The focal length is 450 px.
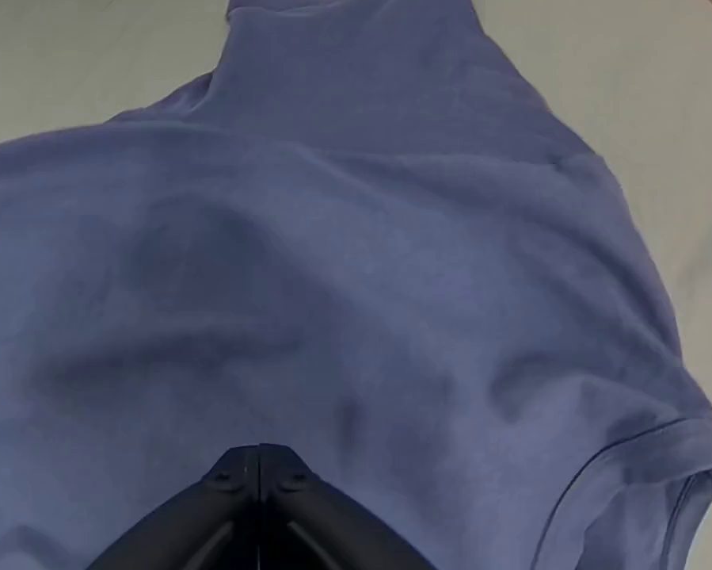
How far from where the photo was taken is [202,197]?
0.187 metres

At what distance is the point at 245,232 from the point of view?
18.0cm

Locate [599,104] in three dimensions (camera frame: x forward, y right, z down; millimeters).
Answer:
(227, 146, -99)

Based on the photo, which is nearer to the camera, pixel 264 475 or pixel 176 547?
pixel 176 547

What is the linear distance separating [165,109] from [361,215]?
0.404 feet

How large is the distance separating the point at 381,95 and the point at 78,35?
0.234 meters

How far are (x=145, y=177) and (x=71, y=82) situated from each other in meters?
0.117

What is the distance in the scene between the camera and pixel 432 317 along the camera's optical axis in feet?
0.550

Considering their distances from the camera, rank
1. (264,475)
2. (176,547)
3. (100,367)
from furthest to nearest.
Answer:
(100,367) > (264,475) > (176,547)

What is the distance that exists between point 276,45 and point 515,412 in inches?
8.81

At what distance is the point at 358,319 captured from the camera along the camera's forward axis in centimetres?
16.7

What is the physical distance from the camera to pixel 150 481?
0.450 feet

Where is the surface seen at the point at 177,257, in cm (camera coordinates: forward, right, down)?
(17.6, -7.4, -1.1)

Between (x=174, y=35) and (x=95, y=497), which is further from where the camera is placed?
(x=174, y=35)

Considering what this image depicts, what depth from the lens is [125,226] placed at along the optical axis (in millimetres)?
182

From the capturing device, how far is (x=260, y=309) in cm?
16.8

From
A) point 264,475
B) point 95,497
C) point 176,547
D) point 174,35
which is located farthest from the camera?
point 174,35

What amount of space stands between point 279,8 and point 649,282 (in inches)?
10.33

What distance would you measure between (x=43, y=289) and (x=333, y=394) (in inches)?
5.33

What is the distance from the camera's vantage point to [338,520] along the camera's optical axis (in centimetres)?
7.6

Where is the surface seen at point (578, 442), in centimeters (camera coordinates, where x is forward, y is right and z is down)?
(14.7, 8.3, 5.6)

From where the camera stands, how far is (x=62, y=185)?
7.38 inches

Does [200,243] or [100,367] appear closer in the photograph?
[100,367]
